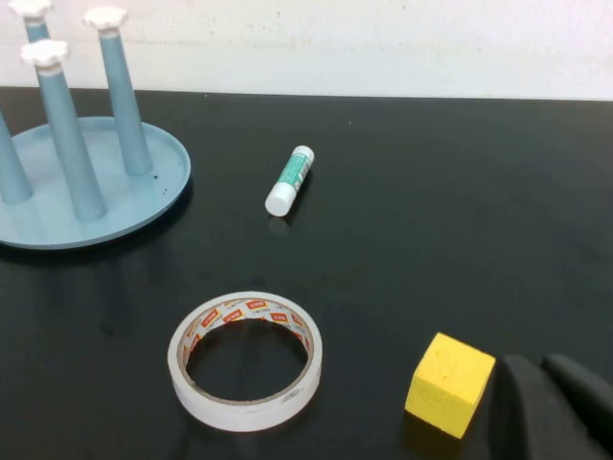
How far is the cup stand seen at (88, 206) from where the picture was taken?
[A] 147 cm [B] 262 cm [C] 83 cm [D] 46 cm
[D] 46 cm
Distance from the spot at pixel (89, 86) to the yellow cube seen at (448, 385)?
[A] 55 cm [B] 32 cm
[A] 55 cm
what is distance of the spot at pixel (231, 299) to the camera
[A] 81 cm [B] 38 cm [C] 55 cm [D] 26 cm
[B] 38 cm
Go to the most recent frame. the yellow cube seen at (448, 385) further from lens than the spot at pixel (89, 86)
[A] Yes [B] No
[B] No
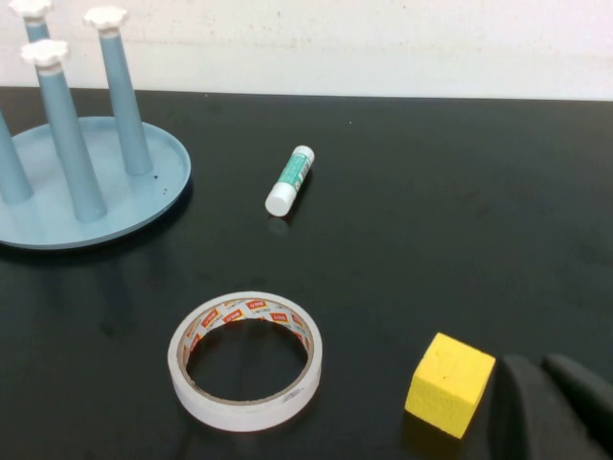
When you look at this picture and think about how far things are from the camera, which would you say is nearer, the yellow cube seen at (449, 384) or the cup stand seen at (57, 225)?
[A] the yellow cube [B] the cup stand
[A] the yellow cube
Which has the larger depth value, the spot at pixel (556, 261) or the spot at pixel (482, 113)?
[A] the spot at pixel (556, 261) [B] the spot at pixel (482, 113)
[B] the spot at pixel (482, 113)
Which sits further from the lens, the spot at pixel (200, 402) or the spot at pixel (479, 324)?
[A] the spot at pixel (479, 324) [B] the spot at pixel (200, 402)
[A] the spot at pixel (479, 324)
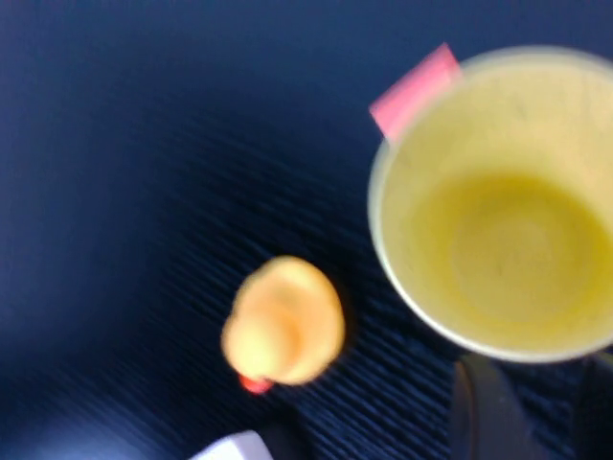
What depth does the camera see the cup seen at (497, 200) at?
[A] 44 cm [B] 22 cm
[B] 22 cm
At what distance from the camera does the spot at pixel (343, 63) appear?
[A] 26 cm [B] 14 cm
[A] 26 cm
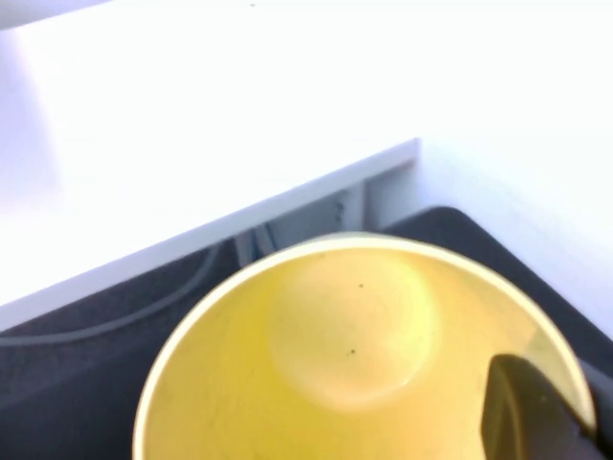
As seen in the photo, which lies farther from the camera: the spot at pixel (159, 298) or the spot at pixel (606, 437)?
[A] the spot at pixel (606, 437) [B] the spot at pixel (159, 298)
[B] the spot at pixel (159, 298)
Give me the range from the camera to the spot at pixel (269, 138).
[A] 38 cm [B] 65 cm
[B] 65 cm
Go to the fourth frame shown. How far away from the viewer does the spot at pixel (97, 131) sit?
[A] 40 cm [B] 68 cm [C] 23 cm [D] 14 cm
[B] 68 cm
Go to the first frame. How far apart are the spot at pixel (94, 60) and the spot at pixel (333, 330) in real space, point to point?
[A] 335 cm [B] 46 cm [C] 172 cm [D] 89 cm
[B] 46 cm
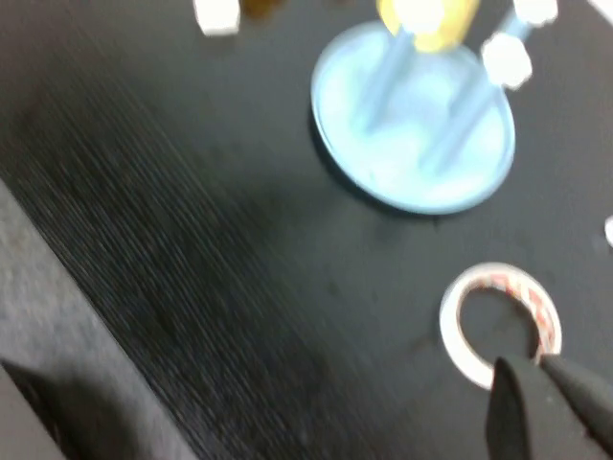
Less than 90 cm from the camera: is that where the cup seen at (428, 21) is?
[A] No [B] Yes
[B] Yes
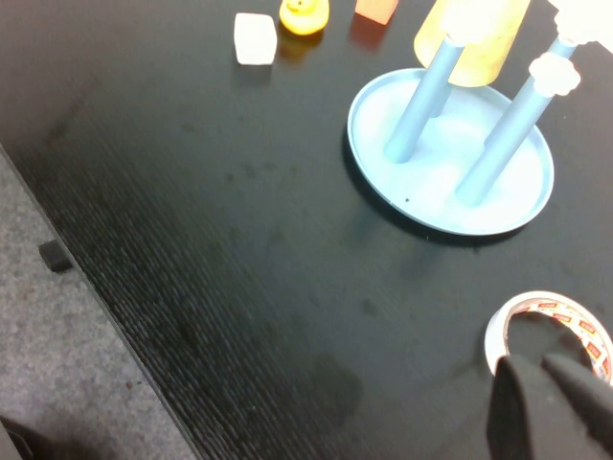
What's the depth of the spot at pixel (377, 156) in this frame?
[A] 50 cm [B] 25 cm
[A] 50 cm
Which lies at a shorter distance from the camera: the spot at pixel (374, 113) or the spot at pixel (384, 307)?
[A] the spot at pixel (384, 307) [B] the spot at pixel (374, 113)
[A] the spot at pixel (384, 307)
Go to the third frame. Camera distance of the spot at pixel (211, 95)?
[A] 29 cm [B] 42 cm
[A] 29 cm
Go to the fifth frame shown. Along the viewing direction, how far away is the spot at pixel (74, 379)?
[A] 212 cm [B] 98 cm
[B] 98 cm
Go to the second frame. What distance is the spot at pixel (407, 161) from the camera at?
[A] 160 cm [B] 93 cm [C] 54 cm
[C] 54 cm
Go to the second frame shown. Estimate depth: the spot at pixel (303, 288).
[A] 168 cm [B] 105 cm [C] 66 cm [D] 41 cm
[D] 41 cm
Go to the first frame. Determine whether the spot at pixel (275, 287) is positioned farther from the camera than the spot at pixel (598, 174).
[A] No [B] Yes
[A] No
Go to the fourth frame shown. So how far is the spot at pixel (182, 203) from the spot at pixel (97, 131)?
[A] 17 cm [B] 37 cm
[A] 17 cm
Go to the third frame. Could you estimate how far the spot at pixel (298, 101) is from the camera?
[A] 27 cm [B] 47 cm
[A] 27 cm
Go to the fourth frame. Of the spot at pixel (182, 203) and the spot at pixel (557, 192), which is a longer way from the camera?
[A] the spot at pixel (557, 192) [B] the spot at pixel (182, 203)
[B] the spot at pixel (182, 203)
